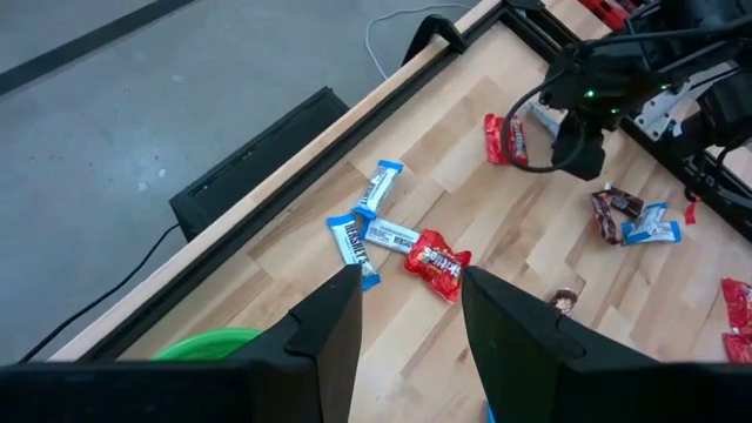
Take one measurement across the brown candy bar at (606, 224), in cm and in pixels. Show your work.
Real size ≈ 7.6 cm
Edges: (598, 193), (612, 244)
Size in the image = √((612 − 598)² + (244 − 193)²) = 53 px
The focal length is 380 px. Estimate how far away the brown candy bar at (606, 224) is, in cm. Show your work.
Distance = focal length × real size / size in the image = 380 × 7.6 / 53 = 54.5 cm
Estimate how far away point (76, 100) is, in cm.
127.1
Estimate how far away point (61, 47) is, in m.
1.32
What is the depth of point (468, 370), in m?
0.45
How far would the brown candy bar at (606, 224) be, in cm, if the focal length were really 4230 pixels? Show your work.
Distance = focal length × real size / size in the image = 4230 × 7.6 / 53 = 606.6 cm
